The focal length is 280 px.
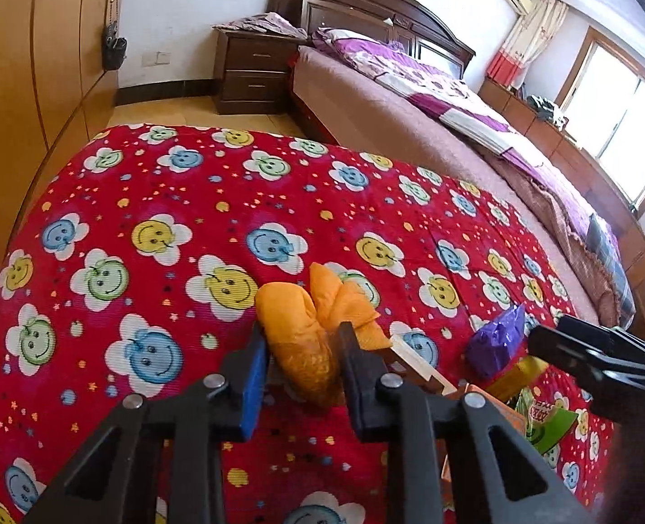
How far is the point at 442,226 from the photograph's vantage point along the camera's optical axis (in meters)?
0.243

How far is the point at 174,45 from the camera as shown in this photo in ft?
3.605

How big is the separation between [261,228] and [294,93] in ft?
4.925

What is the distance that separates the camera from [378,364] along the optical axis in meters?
0.087

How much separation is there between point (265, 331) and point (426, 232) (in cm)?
17.3

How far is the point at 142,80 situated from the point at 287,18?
987 millimetres

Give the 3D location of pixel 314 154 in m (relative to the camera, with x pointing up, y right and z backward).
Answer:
(0.102, -0.007, -0.250)

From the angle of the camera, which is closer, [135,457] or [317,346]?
[135,457]

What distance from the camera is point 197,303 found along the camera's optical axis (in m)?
0.132

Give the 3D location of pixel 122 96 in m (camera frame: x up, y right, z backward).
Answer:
(1.039, -1.234, -1.167)

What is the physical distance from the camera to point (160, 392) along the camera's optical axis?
0.098m

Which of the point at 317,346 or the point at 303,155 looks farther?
the point at 303,155

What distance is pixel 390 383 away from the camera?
0.074 m

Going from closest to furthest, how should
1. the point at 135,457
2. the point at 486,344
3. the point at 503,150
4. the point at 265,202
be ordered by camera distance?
the point at 135,457
the point at 486,344
the point at 265,202
the point at 503,150

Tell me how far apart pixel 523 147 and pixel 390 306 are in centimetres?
165.9

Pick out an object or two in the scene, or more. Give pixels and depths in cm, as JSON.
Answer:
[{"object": "red smiley-flower cloth", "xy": [174, 211], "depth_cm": 16.2}, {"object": "dark nightstand", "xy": [251, 71], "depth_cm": 122.9}, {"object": "bed", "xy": [401, 107], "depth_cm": 87.6}, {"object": "crumpled orange bag", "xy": [306, 320], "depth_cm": 10.9}]

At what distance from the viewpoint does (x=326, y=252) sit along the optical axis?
0.588 ft

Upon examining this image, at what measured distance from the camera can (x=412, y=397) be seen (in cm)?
6.8
